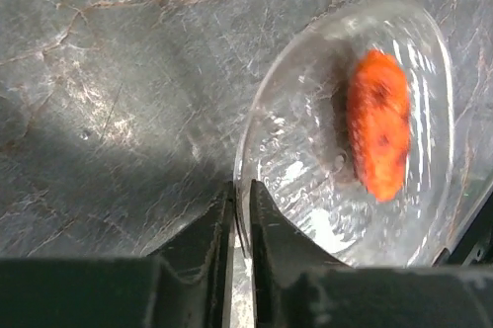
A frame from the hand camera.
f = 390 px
How much does the orange scrap at (377,100) measure along its longest side in centimetres? Reply in plain English.
The length of the orange scrap at (377,100) is about 7.0 cm.
Tell me the distance from the camera to the orange scrap at (377,100). [centimetres] Reply in plain English.
The orange scrap at (377,100) has a depth from the camera of 16.7 cm.
